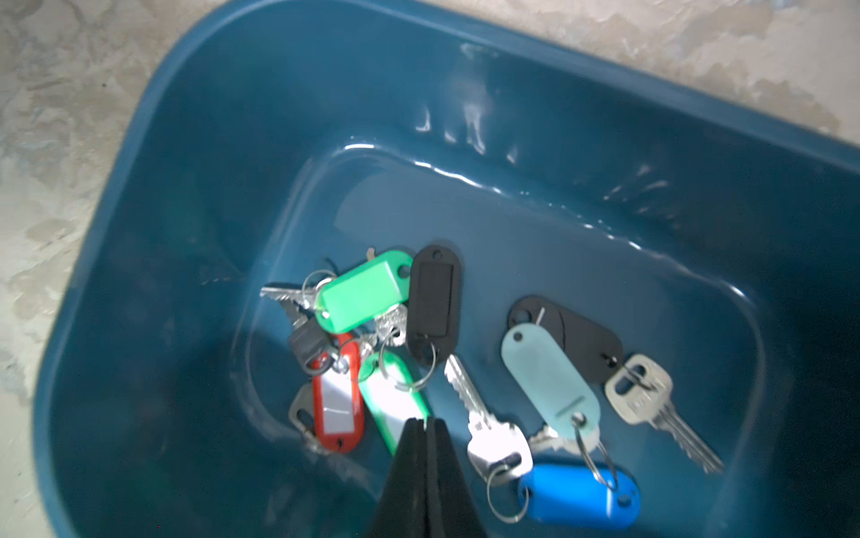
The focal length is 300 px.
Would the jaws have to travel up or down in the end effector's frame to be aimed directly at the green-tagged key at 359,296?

It's up.

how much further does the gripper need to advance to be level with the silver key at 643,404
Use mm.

25 mm.

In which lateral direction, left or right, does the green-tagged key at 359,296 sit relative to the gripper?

Left!

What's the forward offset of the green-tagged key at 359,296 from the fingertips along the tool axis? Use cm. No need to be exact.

5 cm in the pointing direction.

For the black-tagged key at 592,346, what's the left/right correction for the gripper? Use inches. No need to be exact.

Around 3 in right.

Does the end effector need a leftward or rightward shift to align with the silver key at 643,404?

Easy: right.

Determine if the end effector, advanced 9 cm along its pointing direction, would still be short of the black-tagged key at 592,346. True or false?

False.

